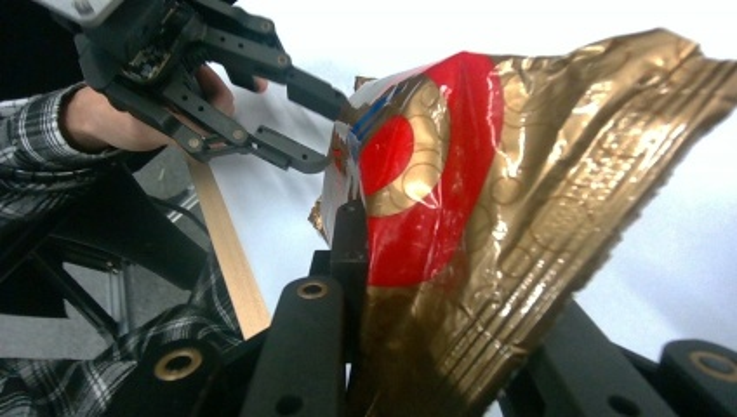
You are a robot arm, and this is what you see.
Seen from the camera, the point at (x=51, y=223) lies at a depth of 34.9 centimeters.
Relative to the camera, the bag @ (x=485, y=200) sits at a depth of 6.1 centimeters.
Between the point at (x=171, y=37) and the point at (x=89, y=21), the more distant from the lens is the point at (x=171, y=37).
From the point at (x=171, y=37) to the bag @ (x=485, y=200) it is 21.0 centimeters.
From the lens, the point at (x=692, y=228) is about 15.0 centimeters away.
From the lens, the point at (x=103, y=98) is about 25.8 centimeters away.
